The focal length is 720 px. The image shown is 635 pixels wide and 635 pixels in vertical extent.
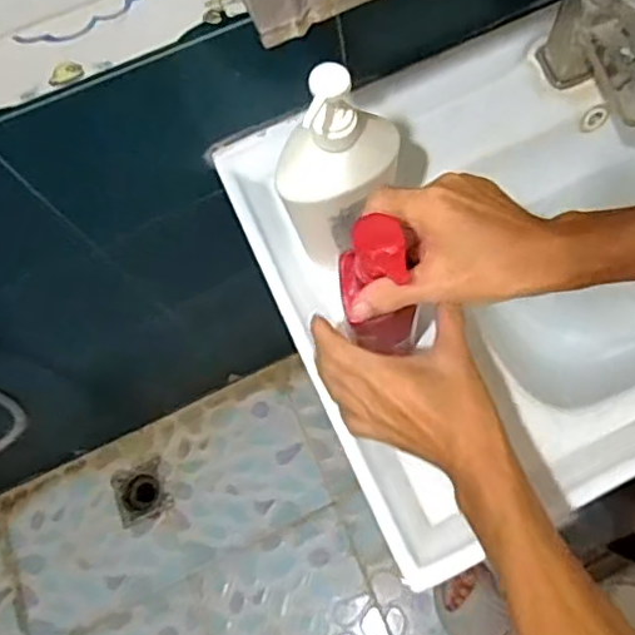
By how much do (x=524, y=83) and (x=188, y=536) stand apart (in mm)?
1073

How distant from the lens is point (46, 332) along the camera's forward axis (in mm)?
972

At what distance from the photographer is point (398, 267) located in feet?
1.515

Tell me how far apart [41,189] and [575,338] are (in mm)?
580

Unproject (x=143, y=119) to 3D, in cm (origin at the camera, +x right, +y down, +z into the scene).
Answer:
(-16.9, -19.7, 69.8)

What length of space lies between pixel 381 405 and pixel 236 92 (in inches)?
14.37

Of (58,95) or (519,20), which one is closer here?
(58,95)

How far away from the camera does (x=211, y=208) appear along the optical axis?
82.8 centimetres

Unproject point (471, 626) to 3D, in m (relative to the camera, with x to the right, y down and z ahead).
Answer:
(0.277, 0.531, 1.341)

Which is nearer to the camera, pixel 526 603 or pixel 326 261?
pixel 526 603

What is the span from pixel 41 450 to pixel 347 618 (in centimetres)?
63.7

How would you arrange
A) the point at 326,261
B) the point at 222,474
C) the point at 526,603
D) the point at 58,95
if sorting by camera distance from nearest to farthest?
1. the point at 526,603
2. the point at 58,95
3. the point at 326,261
4. the point at 222,474

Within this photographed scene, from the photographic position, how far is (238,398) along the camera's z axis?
150.8 centimetres

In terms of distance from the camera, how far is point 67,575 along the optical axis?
1467 millimetres

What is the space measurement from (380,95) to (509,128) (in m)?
0.153

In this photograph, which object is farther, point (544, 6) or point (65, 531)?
point (65, 531)

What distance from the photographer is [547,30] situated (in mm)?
767

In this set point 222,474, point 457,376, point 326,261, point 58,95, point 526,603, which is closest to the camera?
point 526,603

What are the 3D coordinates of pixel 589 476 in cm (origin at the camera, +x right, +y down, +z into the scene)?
(23.7, 13.3, 62.9)

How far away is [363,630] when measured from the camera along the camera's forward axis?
137.5 centimetres

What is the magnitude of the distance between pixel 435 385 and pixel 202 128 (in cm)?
38.2

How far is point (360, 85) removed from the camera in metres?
0.749

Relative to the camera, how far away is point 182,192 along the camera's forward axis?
0.787 metres
